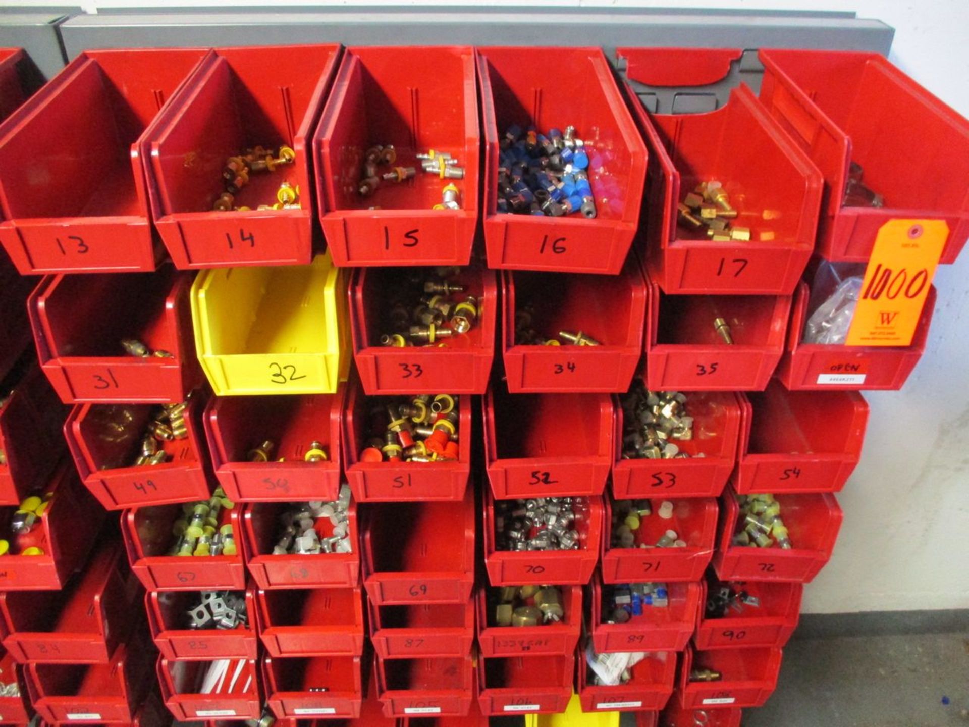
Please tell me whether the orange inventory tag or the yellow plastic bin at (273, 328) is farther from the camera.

The yellow plastic bin

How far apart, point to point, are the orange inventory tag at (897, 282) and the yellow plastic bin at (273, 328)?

58.0 centimetres

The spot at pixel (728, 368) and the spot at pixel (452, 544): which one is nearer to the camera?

The spot at pixel (728, 368)

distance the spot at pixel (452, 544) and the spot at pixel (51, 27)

66.8 centimetres

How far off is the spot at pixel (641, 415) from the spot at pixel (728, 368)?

19.6 centimetres

